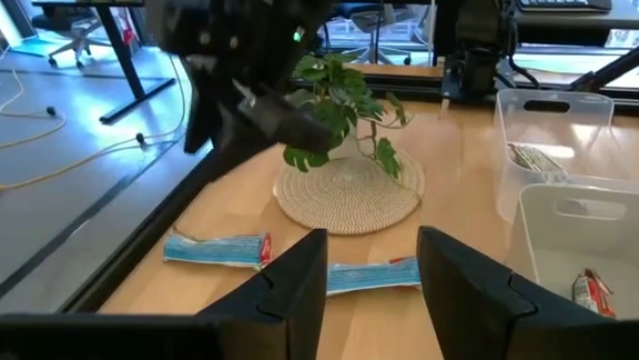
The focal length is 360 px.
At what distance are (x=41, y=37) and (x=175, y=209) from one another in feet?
15.182

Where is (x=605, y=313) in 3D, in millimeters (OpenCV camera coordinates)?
(229, 107, 274)

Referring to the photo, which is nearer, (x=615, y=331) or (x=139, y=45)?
(x=615, y=331)

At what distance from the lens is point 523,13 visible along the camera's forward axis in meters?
0.782

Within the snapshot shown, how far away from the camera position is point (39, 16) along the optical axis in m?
3.550

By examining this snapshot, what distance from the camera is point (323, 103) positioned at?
1.383 feet

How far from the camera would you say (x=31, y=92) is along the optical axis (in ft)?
10.263

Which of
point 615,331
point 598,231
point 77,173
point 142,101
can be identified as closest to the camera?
point 615,331

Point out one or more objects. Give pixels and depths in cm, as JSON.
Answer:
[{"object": "round woven plate", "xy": [347, 198], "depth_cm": 43.8}]

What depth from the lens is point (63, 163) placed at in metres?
2.209

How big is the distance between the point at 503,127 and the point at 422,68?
36.2 cm

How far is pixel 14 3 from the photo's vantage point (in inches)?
144.01

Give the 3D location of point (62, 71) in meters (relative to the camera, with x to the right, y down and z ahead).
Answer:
(-2.432, -1.026, 3.485)

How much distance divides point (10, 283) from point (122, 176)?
738mm

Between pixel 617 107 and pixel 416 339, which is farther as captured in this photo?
pixel 617 107

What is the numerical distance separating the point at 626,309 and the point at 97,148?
2.653m

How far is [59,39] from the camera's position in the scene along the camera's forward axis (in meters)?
3.827

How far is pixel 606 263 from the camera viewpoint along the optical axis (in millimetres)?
340
